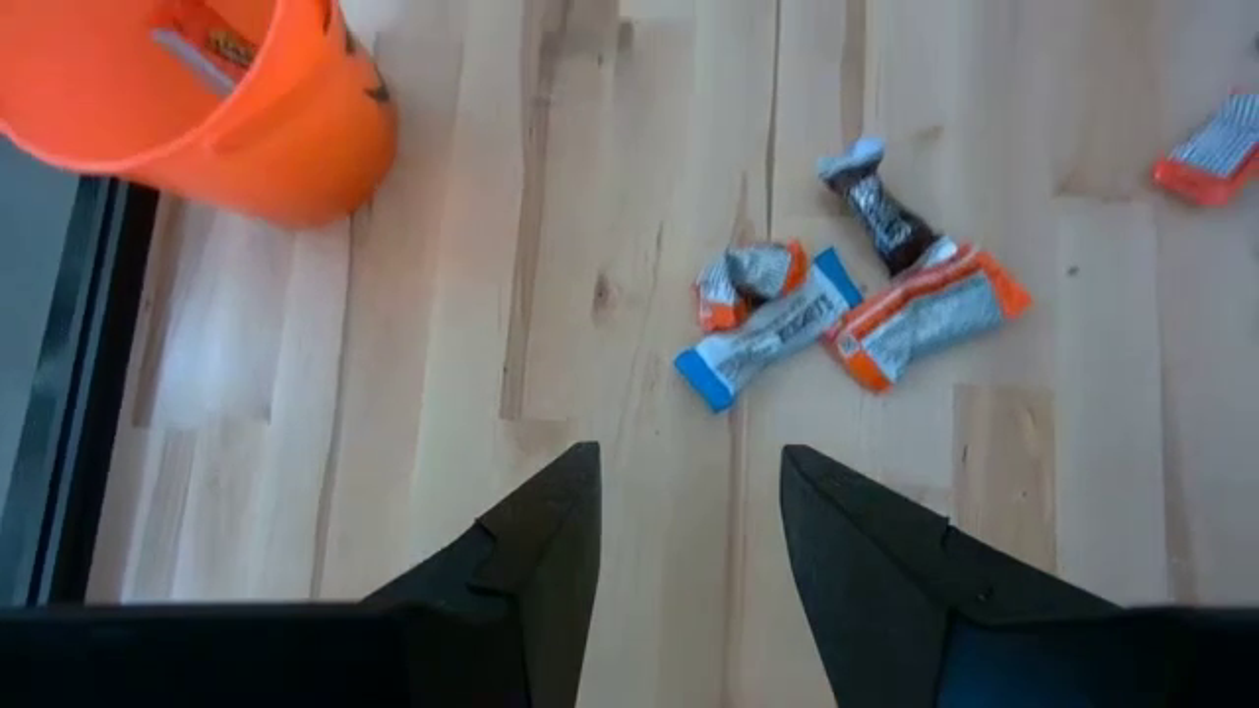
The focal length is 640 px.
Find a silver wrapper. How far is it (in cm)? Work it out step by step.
Position in the image: (955, 313)
Opposite edges: (872, 358), (995, 291)
Size in the image = √((995 − 872)² + (358 − 291)²) = 140 px
Physical size ≈ 6.1 cm
Depth = focal length × physical size ÷ size in the image = 640 × 6.1 ÷ 140 = 27.9 cm
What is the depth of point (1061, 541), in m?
0.278
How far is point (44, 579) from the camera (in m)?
0.333
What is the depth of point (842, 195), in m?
0.301
